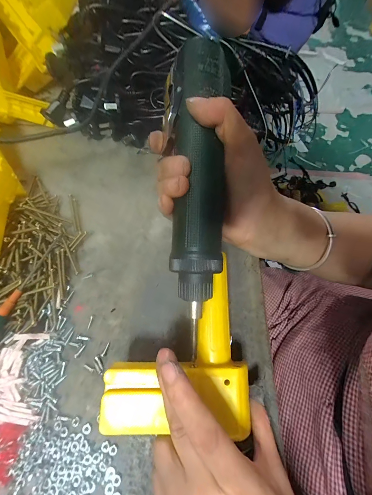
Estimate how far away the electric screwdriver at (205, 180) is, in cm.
18.2
